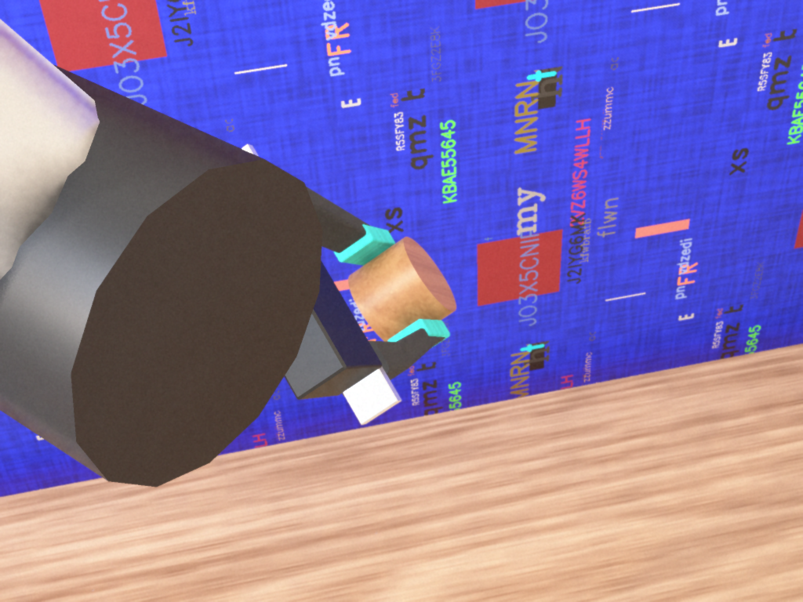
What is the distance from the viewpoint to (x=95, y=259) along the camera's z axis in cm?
31.5

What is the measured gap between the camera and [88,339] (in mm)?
316

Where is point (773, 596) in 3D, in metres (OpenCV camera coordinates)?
(0.258, 0.206, 0.873)

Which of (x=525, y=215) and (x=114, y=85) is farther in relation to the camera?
(x=525, y=215)

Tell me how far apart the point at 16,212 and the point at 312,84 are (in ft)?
1.645

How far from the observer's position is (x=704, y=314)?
3.392ft

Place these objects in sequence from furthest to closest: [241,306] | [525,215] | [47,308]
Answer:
[525,215], [241,306], [47,308]

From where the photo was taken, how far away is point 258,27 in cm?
77.0

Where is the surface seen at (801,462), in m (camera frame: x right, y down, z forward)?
(0.304, 0.123, 0.956)

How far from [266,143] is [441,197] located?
13.6 cm

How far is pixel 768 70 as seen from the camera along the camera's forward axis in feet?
2.873

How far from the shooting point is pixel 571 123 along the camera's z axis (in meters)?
0.871

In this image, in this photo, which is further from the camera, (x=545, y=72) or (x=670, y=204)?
(x=670, y=204)

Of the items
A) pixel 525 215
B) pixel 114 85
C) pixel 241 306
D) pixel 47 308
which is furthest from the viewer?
pixel 525 215

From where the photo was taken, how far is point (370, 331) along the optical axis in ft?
3.170

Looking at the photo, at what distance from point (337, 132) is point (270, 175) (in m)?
0.490

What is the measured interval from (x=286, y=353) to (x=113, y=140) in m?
0.092

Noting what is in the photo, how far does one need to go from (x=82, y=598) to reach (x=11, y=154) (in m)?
0.648

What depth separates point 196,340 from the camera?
1.159 ft

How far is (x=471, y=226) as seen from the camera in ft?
3.003

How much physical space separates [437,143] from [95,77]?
23.2cm

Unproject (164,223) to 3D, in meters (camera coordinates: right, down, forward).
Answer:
(-0.061, -0.020, 0.322)

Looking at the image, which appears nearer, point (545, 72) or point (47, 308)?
point (47, 308)
